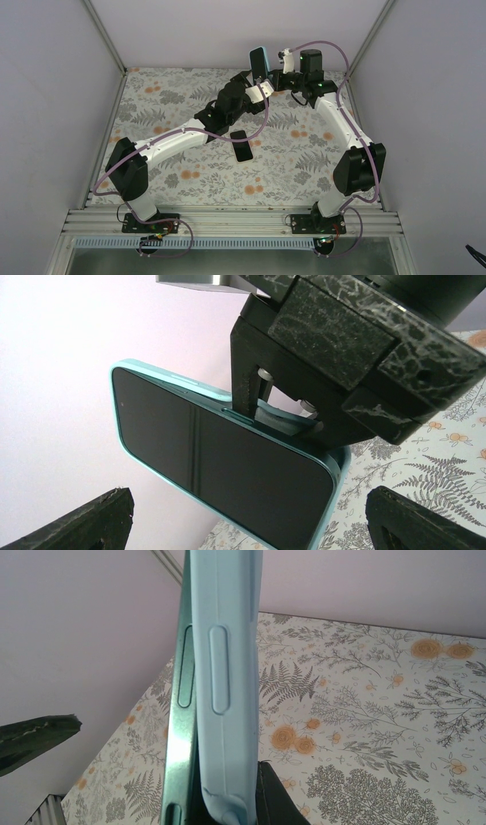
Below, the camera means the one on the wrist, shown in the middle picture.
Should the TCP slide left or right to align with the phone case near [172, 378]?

left

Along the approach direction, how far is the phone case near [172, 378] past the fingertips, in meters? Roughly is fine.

about 0.06 m

